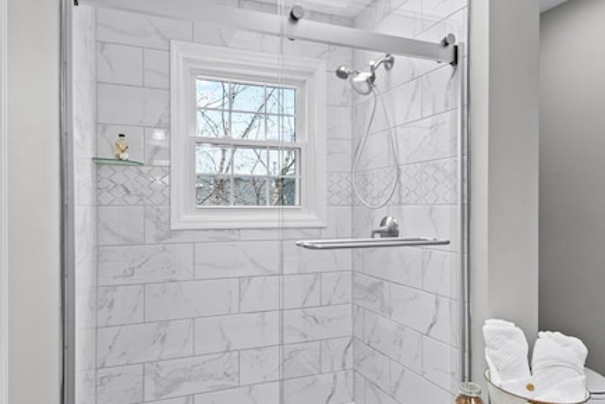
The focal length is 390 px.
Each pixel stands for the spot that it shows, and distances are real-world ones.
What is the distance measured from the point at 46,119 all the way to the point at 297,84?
37.0 inches

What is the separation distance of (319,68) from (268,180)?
0.85 m

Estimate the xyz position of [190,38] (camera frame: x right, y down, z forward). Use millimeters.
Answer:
(-655, -951, 2249)

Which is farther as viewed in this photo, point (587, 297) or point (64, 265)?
point (587, 297)

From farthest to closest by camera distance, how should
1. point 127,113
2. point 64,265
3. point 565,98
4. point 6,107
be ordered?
point 565,98 → point 127,113 → point 64,265 → point 6,107

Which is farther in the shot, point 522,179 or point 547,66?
point 547,66

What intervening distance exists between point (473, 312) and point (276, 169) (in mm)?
1101

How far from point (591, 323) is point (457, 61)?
1758 mm

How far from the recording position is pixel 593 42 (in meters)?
2.38

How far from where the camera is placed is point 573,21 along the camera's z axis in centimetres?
248

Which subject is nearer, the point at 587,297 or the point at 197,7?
the point at 197,7

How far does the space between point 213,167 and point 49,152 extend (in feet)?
4.13

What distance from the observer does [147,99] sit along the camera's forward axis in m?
2.16

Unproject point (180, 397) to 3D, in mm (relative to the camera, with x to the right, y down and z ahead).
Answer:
(-704, 1126, 2217)

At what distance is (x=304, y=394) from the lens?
1597mm

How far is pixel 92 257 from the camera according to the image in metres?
1.90

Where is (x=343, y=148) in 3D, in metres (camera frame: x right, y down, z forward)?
(0.17, -0.23, 1.67)

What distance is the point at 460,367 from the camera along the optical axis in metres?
1.78

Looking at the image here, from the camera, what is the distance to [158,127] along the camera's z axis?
2183mm

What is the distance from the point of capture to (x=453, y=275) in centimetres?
180

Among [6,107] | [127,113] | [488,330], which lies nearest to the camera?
[6,107]

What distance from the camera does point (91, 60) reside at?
6.03 ft

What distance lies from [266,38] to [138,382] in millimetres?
2144
